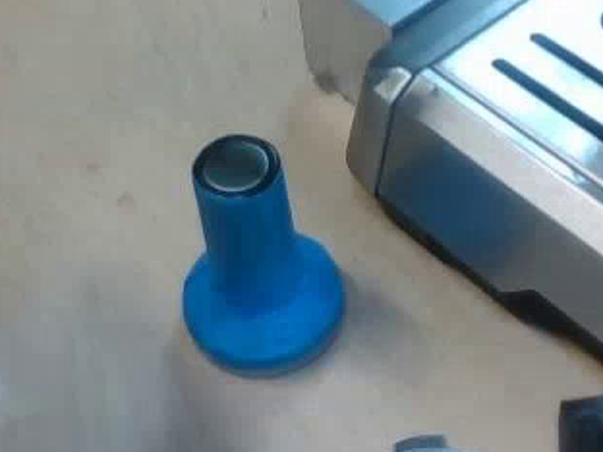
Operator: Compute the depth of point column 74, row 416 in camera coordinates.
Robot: 358 mm
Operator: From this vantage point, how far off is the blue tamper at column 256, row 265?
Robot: 337 mm
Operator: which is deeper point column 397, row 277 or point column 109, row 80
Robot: point column 109, row 80
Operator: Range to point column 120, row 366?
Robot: 368 mm
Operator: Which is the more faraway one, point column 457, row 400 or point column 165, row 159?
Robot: point column 165, row 159
